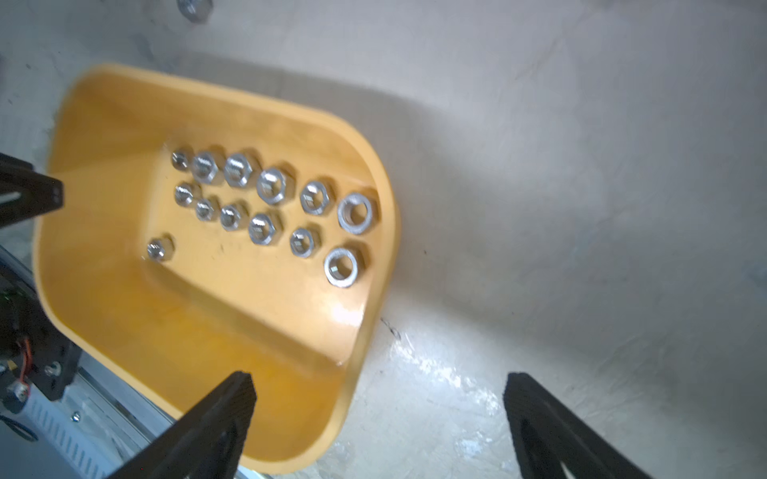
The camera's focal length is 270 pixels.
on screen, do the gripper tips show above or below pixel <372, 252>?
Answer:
Below
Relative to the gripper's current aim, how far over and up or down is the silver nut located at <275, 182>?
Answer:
Left 8.0cm and up 3.1cm
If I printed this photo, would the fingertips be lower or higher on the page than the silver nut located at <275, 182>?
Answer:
Lower
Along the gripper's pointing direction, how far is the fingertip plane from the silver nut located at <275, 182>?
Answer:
~13.8cm
